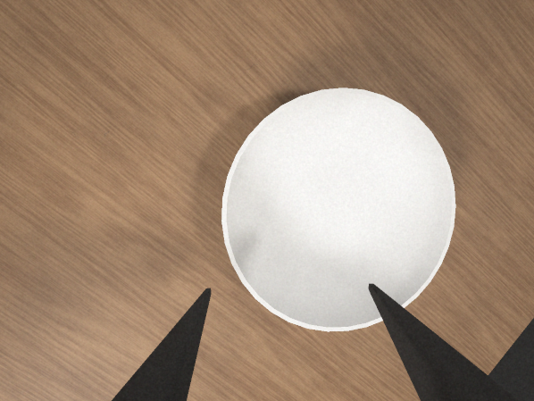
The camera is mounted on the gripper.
Is the bowl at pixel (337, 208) right of the gripper or left of it?
a. right
b. left

a. right

Is the spot at pixel (389, 129) right of the gripper or left of it?
a. right
b. left

a. right

Is the spot at pixel (405, 300) right of the gripper or left of it?
a. left
b. right

b. right

Is the spot at pixel (323, 343) right of the gripper or left of it?
a. right
b. left

a. right

What's the z-distance of the bowl from the camera?
a. 7 cm
b. 14 cm
c. 26 cm

c. 26 cm

The spot at pixel (405, 300) — how far ahead of the fingertips along the approach axis?
a. 6 cm
b. 3 cm
c. 12 cm

a. 6 cm

